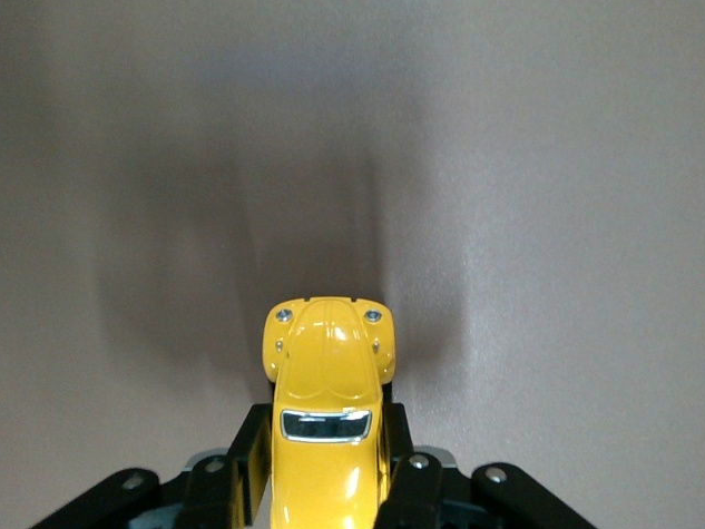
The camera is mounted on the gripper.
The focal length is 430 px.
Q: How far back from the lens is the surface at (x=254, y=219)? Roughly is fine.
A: Relative to the camera, the surface at (x=254, y=219) sits at a depth of 16 cm.
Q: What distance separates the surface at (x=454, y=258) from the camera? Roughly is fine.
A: The estimated depth of the surface at (x=454, y=258) from the camera is 16 cm.
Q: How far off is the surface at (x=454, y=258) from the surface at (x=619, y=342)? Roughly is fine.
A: As the crow flies, the surface at (x=619, y=342) to the surface at (x=454, y=258) is 7 cm.
